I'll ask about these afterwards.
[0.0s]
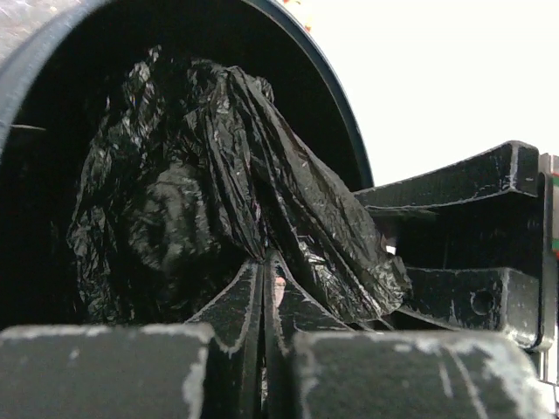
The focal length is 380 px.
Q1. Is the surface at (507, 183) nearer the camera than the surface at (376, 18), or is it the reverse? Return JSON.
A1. {"value": "surface at (507, 183)"}

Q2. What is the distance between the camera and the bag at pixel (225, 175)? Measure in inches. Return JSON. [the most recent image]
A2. {"value_in": 5.8}

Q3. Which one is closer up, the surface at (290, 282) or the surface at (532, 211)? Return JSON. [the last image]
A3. {"value": "surface at (290, 282)"}

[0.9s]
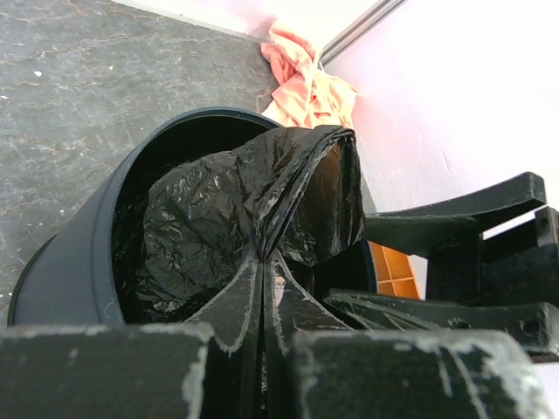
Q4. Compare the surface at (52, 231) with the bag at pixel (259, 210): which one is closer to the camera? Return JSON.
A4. {"value": "bag at pixel (259, 210)"}

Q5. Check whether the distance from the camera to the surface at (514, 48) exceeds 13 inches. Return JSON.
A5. {"value": true}

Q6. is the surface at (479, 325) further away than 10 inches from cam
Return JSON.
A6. {"value": false}

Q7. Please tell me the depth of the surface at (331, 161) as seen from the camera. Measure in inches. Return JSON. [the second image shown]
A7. {"value_in": 6.8}

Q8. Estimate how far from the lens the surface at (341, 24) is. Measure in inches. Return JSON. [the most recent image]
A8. {"value_in": 34.5}

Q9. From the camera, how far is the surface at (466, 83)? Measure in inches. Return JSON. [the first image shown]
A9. {"value_in": 25.9}

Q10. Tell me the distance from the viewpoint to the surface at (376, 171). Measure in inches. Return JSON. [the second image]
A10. {"value_in": 35.2}

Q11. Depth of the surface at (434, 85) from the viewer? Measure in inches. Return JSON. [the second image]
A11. {"value_in": 31.0}

